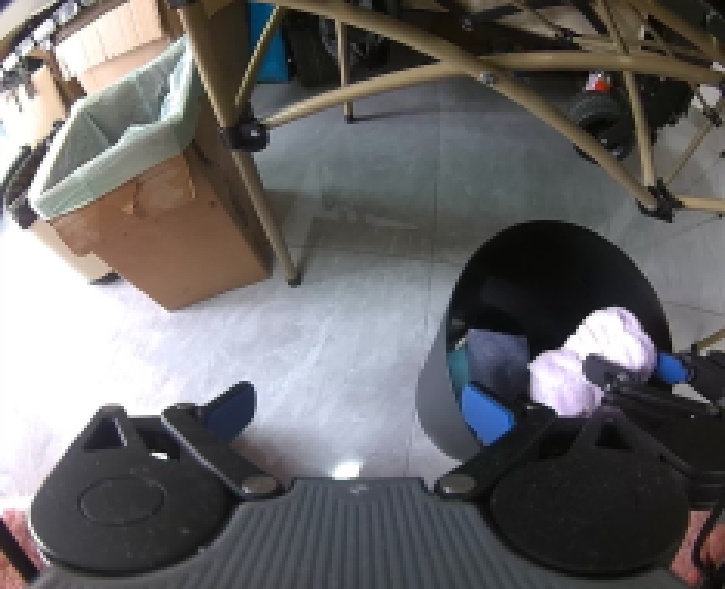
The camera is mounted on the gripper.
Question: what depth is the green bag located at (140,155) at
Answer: about 25.0 centimetres

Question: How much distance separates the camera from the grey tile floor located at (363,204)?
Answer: about 60.6 centimetres

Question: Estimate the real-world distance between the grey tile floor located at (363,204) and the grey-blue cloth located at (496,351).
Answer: about 35.4 centimetres

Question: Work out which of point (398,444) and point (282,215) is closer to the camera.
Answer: point (398,444)

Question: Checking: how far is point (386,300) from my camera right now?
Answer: about 53.2 centimetres

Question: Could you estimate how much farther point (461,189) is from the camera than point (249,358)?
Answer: about 10.4 centimetres

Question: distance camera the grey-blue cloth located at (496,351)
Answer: about 42.3 centimetres

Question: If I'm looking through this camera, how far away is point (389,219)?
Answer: about 59.1 centimetres

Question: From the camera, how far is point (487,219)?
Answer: about 58.1 centimetres

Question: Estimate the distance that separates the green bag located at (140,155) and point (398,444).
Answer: about 47.4 centimetres

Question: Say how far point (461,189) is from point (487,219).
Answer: about 8.3 centimetres

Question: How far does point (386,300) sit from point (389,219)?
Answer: about 15.8 centimetres

